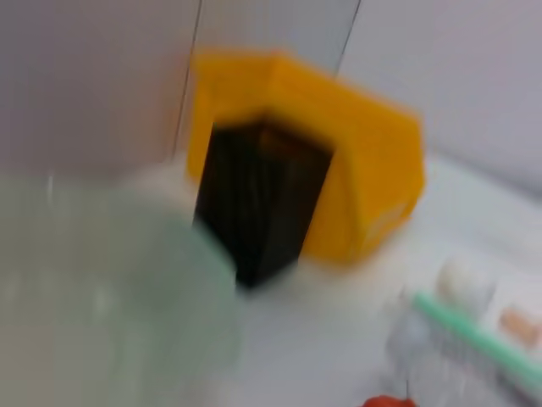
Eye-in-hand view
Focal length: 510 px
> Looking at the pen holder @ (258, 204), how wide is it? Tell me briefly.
roughly 9.8 centimeters
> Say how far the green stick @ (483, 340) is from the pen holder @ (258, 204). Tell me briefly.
~21.3 centimeters
